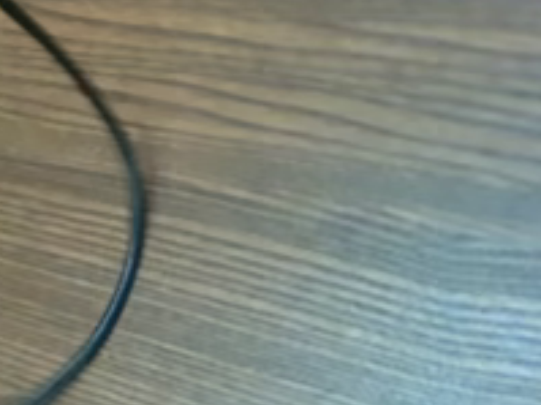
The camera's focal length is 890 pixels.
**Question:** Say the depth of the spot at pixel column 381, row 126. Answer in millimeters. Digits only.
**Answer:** 320

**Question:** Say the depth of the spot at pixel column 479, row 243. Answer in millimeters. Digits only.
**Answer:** 300

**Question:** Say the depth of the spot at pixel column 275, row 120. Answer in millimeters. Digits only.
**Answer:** 330

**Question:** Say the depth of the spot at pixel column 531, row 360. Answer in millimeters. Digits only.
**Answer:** 285

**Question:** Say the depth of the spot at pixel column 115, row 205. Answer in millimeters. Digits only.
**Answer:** 334

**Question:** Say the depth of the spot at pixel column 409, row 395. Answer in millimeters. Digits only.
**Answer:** 289

